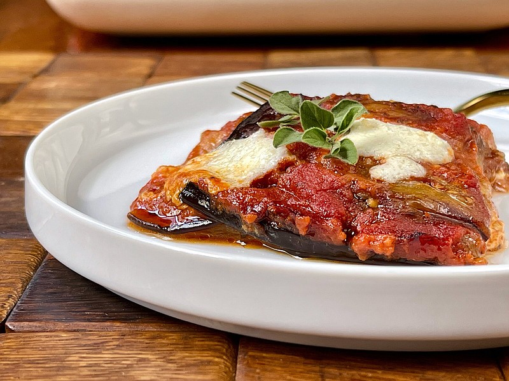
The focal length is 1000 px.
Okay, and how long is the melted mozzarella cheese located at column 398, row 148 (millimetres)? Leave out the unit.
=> 43
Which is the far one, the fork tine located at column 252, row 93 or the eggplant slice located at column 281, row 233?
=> fork tine
